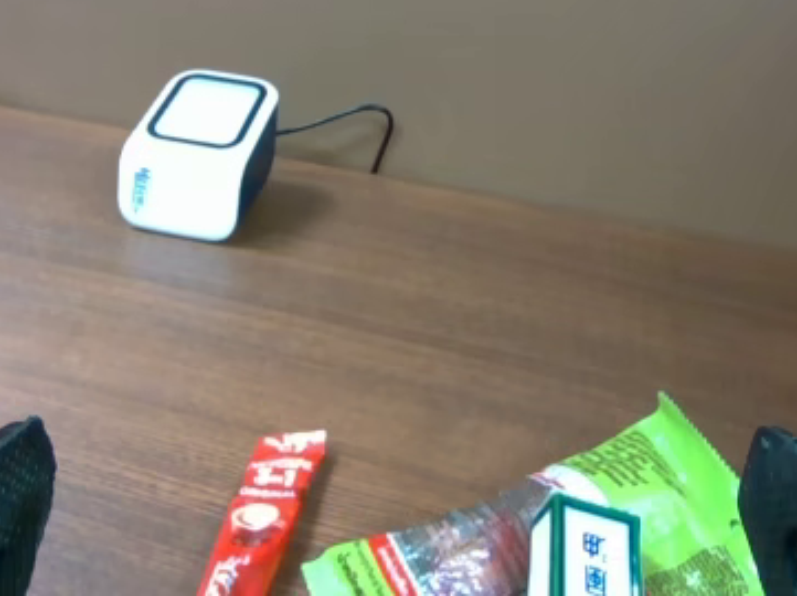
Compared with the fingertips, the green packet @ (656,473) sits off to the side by 10.4 centimeters to the right.
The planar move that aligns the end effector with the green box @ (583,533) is 6.2 centimeters to the right and 13.1 centimeters down.
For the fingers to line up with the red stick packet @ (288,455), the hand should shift 5.1 centimeters to the left.
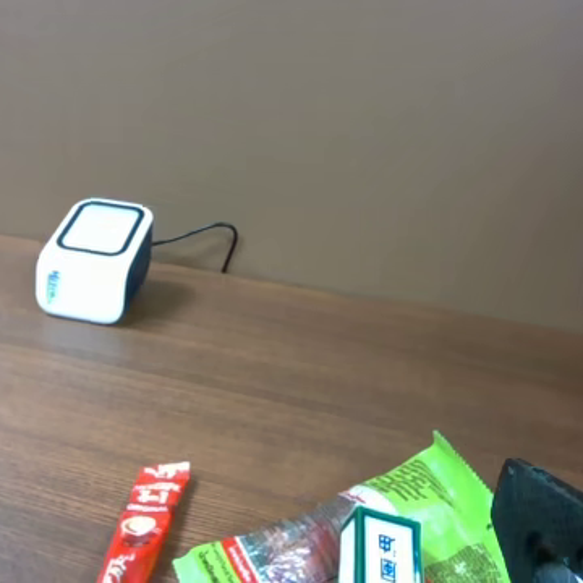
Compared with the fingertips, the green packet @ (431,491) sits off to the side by 10.4 centimeters to the right.
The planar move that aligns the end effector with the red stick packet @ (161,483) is 5.1 centimeters to the left and 17.4 centimeters down.
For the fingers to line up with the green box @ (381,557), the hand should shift 6.1 centimeters to the right.
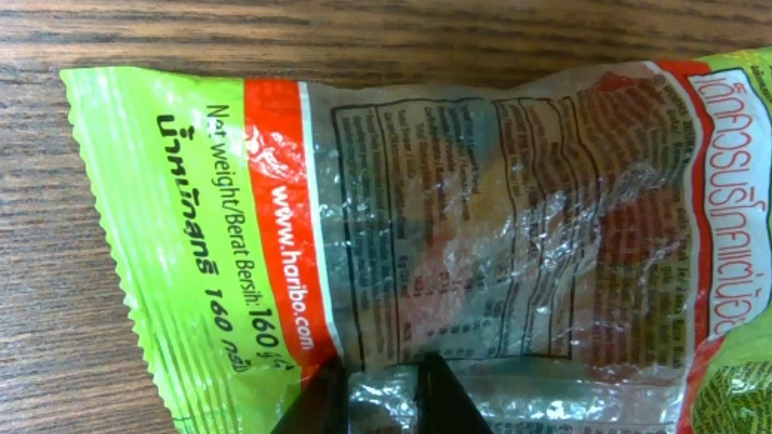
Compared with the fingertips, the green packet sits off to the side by 3.4 centimeters to the right.
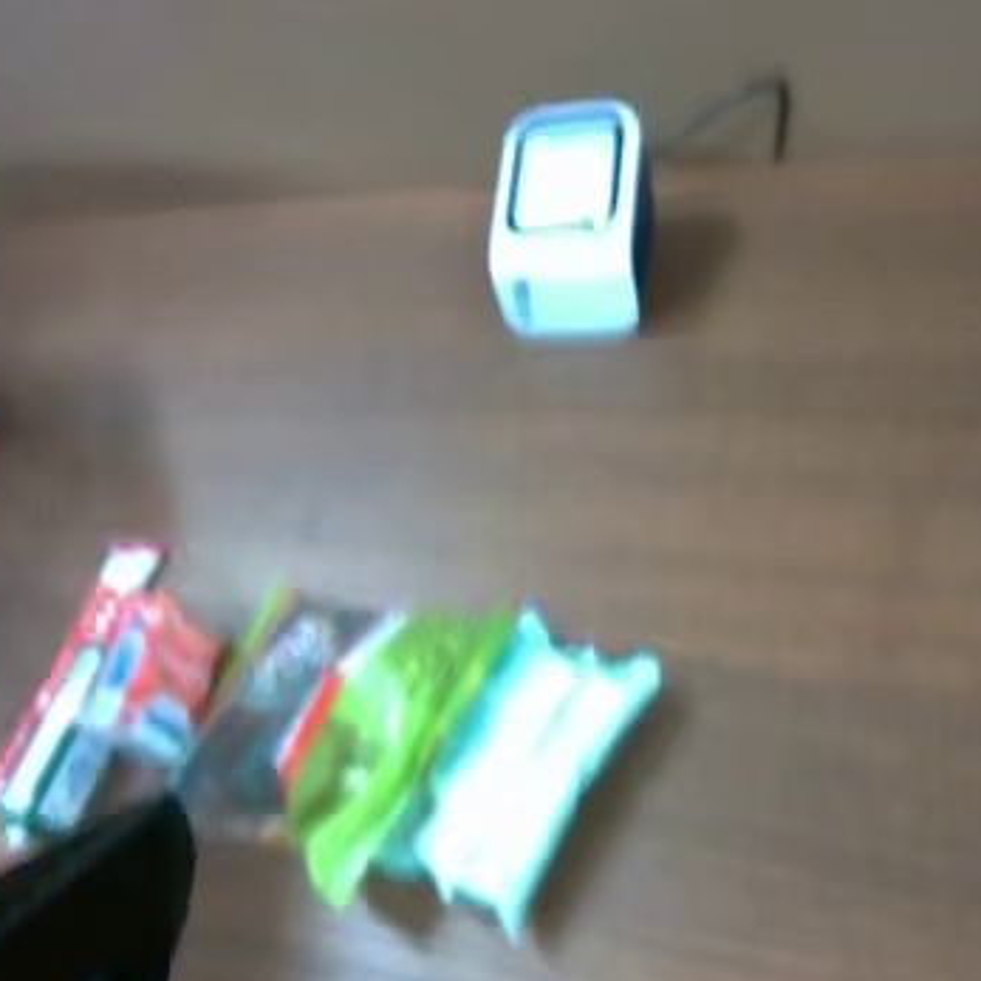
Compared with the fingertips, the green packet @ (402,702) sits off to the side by 10.5 centimeters to the left.
